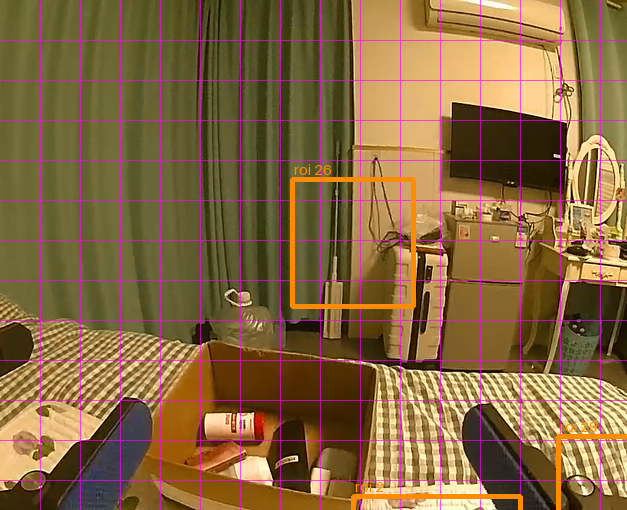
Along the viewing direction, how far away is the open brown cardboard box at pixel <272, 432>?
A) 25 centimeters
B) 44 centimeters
B
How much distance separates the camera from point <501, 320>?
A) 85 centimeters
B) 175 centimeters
B
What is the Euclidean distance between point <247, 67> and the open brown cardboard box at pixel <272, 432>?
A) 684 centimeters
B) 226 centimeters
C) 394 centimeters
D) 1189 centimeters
B
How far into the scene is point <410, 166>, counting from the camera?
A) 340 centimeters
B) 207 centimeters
B
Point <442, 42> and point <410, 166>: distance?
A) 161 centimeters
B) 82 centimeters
B
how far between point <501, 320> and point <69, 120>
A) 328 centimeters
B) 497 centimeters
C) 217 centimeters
C
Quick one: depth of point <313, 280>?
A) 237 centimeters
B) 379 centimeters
A
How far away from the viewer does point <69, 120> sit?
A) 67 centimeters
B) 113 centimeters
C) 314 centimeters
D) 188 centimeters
B
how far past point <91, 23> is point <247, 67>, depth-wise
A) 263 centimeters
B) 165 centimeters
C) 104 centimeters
C
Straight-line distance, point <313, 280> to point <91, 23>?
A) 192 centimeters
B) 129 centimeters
A
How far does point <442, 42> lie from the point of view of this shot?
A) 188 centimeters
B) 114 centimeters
A
